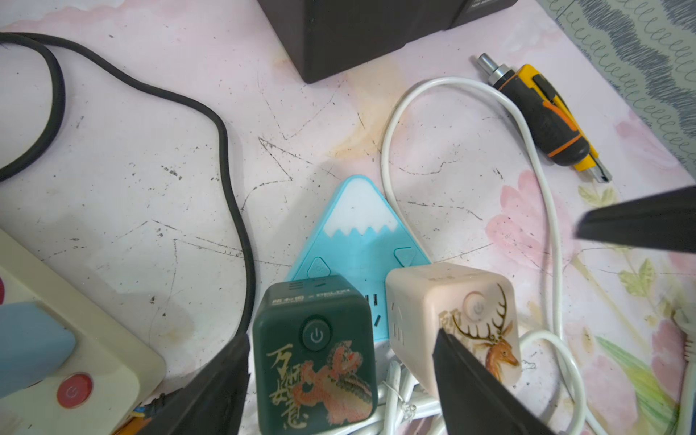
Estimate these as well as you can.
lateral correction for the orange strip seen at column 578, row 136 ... Right
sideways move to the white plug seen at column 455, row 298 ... 58 millimetres right
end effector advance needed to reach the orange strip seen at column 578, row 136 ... 196 millimetres
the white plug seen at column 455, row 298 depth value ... 127 millimetres
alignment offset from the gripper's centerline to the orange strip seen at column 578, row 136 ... 245 millimetres right and 39 millimetres up
